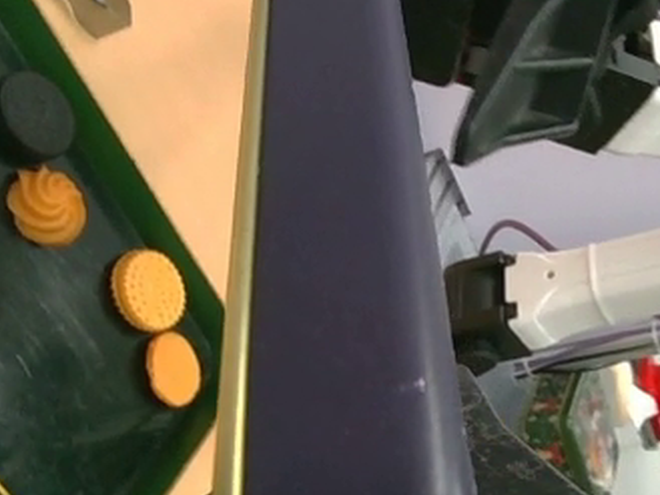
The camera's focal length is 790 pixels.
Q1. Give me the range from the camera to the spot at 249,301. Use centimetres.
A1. 6.6 cm

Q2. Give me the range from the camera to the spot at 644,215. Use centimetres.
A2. 86.6 cm

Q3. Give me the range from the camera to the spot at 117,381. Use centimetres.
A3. 44.4 cm

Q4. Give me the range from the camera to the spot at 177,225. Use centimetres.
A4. 51.9 cm

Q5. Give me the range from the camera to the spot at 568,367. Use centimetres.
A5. 101.7 cm

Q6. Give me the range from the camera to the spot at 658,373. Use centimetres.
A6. 160.2 cm

